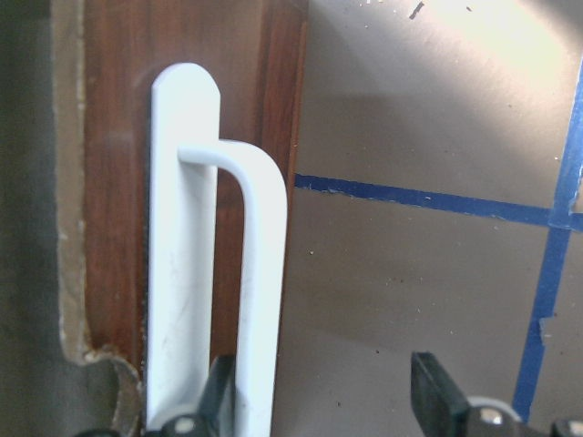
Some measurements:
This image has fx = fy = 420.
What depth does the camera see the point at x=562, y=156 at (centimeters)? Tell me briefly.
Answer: The estimated depth of the point at x=562, y=156 from the camera is 21.6cm.
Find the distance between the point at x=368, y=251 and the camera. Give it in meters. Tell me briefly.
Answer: Along the camera's viewing axis, the point at x=368, y=251 is 0.272m out.
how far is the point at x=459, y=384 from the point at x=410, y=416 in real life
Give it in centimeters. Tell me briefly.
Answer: Measured in 3D, the distance from the point at x=410, y=416 to the point at x=459, y=384 is 4.1cm.
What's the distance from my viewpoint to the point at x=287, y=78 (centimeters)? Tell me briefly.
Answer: From the viewpoint of this photo, the point at x=287, y=78 is 25.8cm away.
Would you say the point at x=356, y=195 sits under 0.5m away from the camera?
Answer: yes
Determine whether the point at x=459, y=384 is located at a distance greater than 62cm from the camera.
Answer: no
